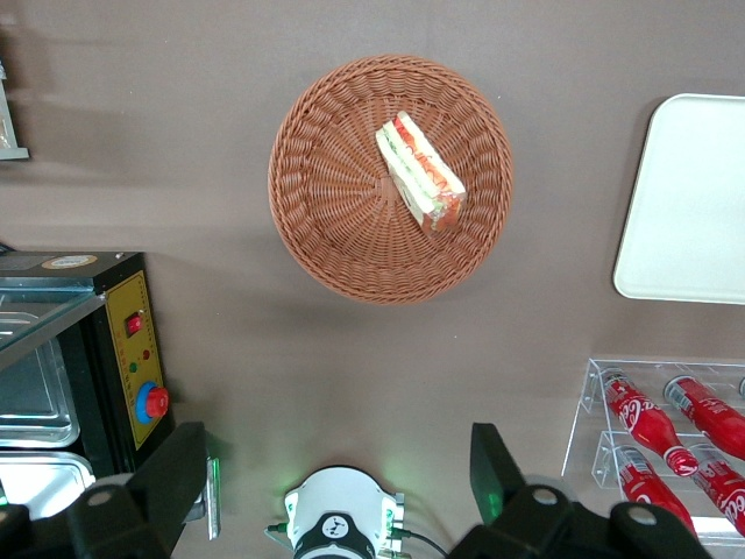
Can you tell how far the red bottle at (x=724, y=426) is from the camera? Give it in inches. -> 22.9
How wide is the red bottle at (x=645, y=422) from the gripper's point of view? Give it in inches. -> 2.0
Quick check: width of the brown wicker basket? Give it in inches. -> 11.3
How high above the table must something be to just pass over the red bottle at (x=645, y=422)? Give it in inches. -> 7.3
